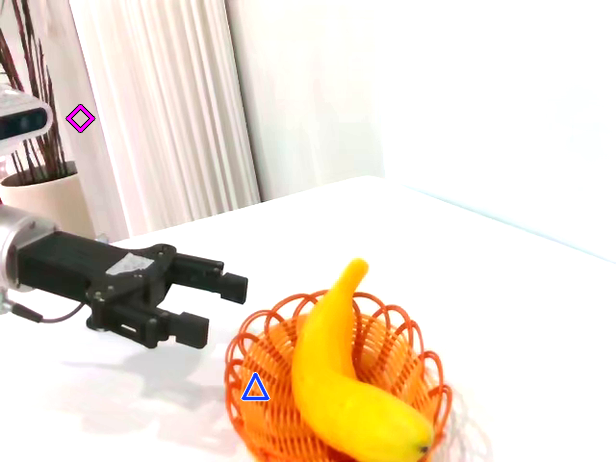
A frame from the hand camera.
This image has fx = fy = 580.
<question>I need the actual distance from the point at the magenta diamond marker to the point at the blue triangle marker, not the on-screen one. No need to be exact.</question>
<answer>1.70 m</answer>
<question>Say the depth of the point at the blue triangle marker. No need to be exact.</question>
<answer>0.36 m</answer>
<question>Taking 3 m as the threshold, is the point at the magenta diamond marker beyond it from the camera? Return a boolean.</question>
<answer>false</answer>
